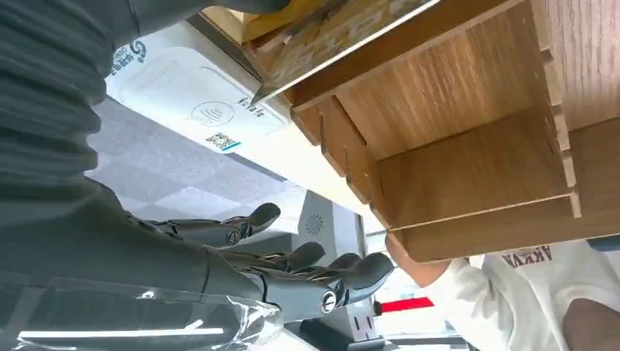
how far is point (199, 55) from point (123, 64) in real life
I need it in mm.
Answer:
48 millimetres.
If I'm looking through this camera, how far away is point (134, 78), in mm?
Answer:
199 millimetres.
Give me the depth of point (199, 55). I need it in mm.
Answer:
186 millimetres.
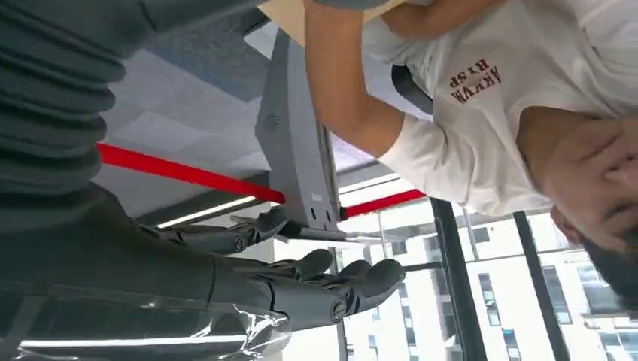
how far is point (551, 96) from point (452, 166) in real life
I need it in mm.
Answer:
189 millimetres.
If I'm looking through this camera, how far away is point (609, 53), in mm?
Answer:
464 millimetres.
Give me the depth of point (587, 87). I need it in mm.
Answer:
500 millimetres.
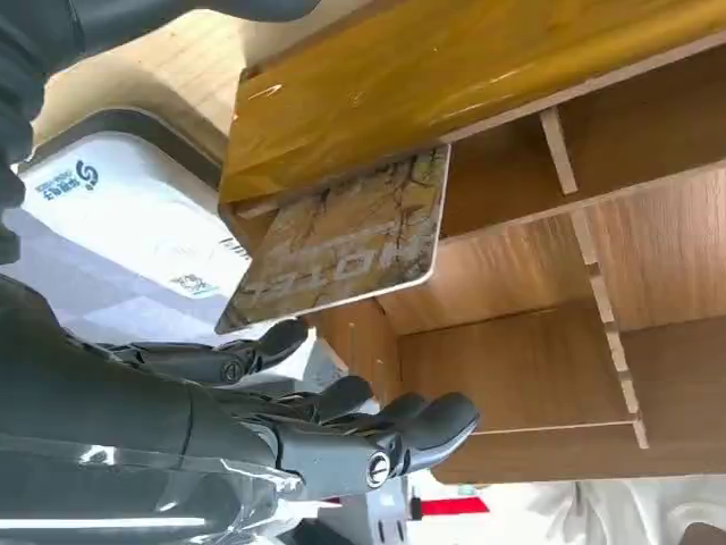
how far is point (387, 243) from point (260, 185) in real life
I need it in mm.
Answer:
67 millimetres.
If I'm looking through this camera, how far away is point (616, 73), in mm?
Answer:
115 millimetres.
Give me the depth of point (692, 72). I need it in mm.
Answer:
134 millimetres.
